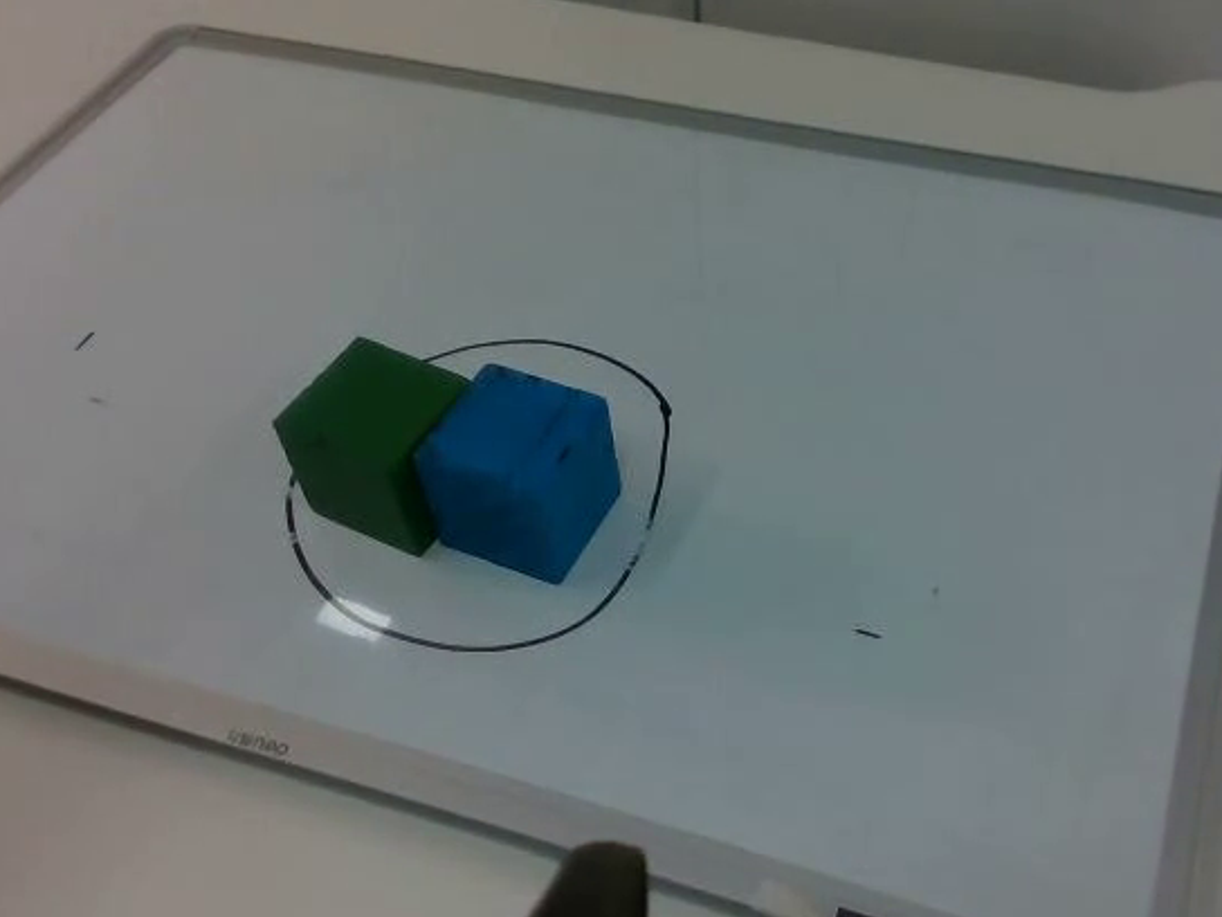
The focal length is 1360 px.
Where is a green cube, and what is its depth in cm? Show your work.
Pixel: (356, 428)
Opposite edges: (338, 523), (402, 355)
Apparent size = √((402 - 338)² + (523 - 355)²) = 180 px
Actual size ≈ 6.7 cm
Depth = focal length × actual size / apparent size = 1360 × 6.7 / 180 = 50.6 cm
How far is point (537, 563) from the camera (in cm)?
48.4
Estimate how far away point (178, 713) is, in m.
0.467
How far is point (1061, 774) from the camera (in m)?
0.436
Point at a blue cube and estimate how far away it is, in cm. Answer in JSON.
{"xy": [520, 479], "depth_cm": 45.6}
